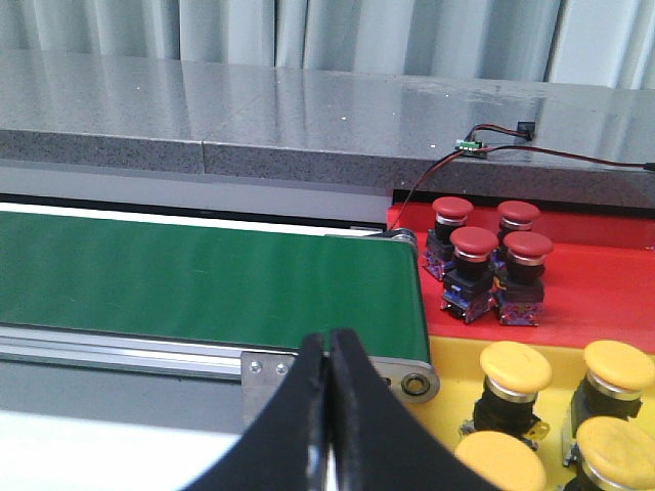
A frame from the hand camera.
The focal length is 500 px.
more remote of the spot at (346, 408) and the spot at (475, 391) = the spot at (475, 391)
range to the spot at (226, 261) = 38 centimeters
sensor-to-spot at (495, 272) distance = 43 centimeters
